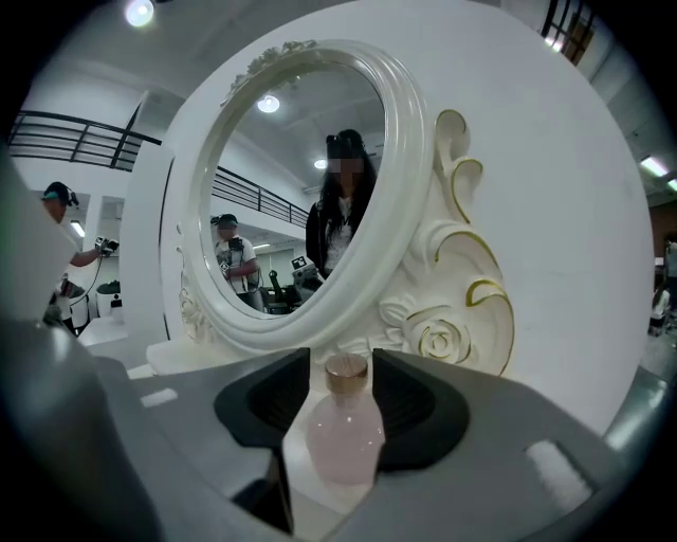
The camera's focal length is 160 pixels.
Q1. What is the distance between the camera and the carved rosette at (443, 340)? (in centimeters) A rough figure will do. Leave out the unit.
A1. 12

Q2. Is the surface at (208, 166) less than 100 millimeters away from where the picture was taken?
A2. no

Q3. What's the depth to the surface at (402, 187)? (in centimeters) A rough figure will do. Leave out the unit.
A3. 13

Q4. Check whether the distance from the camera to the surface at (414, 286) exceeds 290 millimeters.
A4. no

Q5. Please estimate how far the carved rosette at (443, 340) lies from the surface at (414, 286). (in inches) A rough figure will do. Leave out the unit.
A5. 2

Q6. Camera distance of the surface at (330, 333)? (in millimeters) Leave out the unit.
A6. 160

